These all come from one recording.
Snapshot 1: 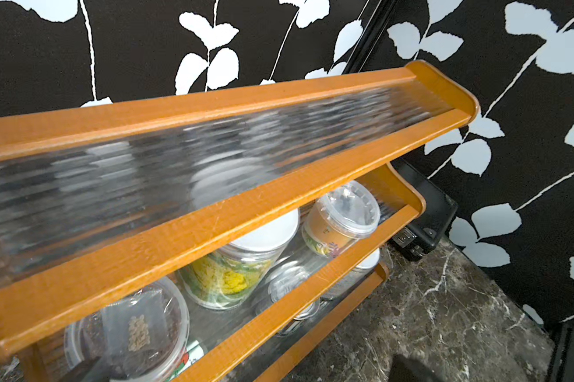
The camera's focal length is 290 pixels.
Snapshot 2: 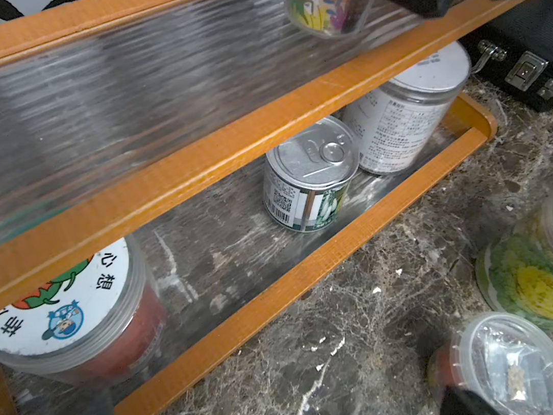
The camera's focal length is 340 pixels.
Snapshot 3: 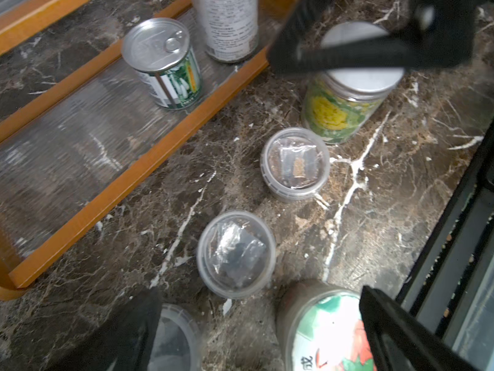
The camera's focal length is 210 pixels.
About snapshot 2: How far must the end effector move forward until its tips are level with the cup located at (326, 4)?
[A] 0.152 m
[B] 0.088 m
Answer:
A
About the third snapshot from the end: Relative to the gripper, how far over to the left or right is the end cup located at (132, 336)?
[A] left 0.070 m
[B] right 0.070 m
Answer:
A
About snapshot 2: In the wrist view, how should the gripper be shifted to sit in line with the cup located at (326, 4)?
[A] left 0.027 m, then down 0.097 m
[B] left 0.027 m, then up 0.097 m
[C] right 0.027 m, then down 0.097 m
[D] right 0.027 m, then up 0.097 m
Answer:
D
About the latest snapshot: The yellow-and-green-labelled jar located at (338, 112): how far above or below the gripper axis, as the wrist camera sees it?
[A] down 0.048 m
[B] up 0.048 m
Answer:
B
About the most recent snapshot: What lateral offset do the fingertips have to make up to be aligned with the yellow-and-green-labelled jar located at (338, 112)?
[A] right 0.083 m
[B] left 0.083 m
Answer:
A
